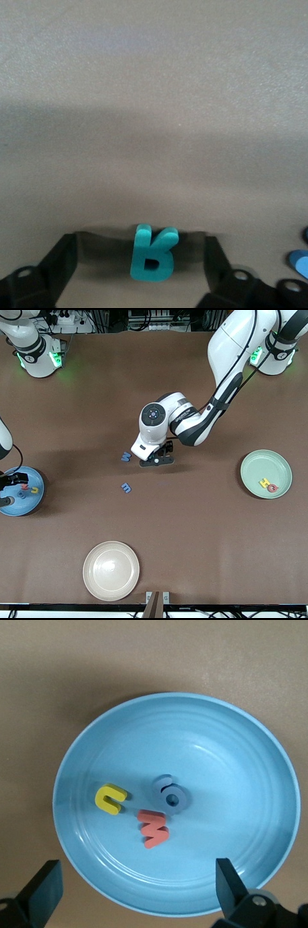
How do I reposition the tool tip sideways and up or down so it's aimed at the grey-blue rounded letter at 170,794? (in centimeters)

Right: 2.4 centimetres, then up: 3.0 centimetres.

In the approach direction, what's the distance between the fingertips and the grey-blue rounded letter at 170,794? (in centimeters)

About 6.2 centimetres.

